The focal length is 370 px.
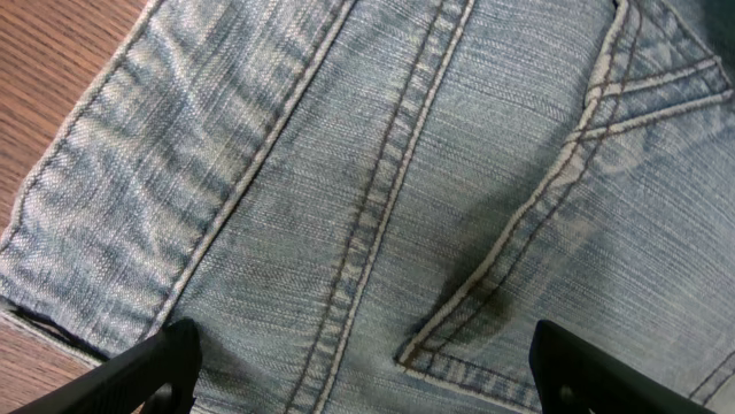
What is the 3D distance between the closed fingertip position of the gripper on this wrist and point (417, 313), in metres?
0.02

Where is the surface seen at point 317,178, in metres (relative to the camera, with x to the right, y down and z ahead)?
(-0.014, -0.008, 0.100)

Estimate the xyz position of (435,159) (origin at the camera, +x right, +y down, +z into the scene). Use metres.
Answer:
(0.018, -0.013, 0.102)

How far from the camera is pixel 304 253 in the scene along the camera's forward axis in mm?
102

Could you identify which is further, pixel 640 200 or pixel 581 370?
pixel 640 200

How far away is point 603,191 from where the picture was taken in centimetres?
11.4

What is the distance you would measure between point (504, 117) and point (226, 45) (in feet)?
0.24

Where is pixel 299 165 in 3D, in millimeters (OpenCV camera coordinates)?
(-18, -11, 99)

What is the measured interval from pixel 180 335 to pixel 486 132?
0.09 meters

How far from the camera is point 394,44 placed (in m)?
0.10

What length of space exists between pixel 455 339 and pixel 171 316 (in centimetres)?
8.1

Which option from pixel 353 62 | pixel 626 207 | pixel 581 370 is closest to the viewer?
pixel 581 370

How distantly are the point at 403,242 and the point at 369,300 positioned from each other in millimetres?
19

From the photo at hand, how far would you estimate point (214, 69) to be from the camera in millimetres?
90

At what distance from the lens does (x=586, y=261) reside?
0.12 metres

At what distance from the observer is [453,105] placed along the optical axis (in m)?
0.10

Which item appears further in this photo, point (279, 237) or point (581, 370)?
point (279, 237)

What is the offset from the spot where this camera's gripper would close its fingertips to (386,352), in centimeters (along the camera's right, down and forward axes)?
(0.6, 0.9, 1.4)

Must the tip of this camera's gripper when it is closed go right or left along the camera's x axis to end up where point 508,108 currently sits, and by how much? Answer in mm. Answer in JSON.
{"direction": "right", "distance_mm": 39}

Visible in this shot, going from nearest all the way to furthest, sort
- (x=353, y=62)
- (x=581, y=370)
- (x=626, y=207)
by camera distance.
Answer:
(x=581, y=370)
(x=353, y=62)
(x=626, y=207)

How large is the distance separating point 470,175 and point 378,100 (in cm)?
3.3

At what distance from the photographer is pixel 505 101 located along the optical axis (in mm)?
102

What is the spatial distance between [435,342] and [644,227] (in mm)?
76

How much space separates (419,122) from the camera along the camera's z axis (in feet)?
0.33

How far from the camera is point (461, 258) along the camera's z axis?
109mm

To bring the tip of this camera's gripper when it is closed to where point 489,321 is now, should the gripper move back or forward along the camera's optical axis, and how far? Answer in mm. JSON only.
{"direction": "forward", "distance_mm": 19}

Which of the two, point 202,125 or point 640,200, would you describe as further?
point 640,200
